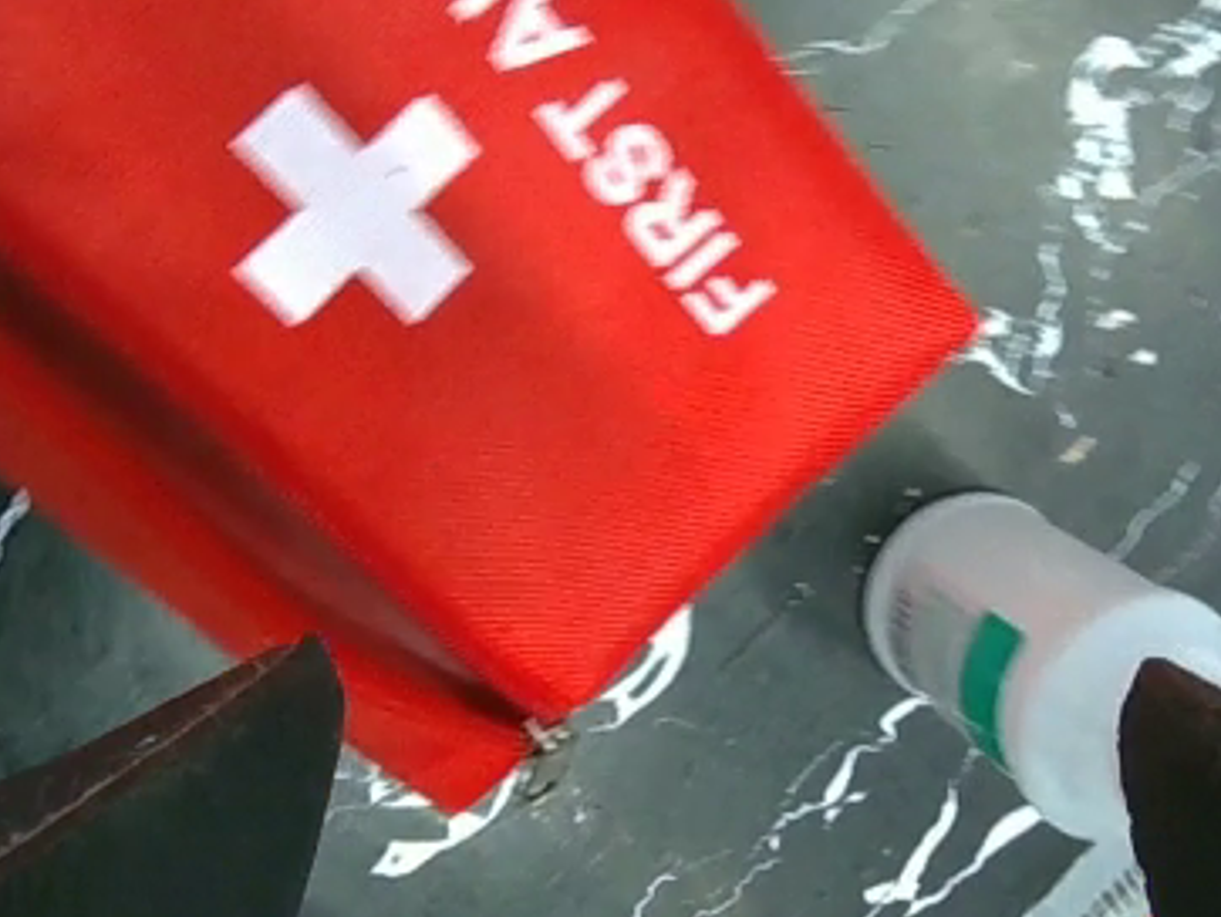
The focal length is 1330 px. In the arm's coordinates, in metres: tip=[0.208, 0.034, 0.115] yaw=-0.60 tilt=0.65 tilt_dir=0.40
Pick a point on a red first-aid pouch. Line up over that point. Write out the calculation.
Red first-aid pouch: at (210, 75)
Spot straight below the gripper: (553, 462)
Gap right in the image ~ -0.046 m
Gap up in the image ~ 0.062 m
Image right, in the arm's axes = (cos(yaw), sin(yaw)) = (cos(-0.60), sin(-0.60)) = (0.825, -0.565)
Image up, in the arm's axes = (-sin(yaw), cos(yaw)) = (0.565, 0.825)
Move = gap right * image right + gap up * image up = -0.046 * (0.825, -0.565) + 0.062 * (0.565, 0.825) = (-0.003, 0.077) m
New position = tip + move = (0.208, 0.034) + (-0.003, 0.077) = (0.205, 0.111) m
Length of the move = sqrt((-0.003)**2 + 0.077**2) = 0.077 m
Lined up before moving (within 0.02 m)? 0.077 >= 0.02, so no
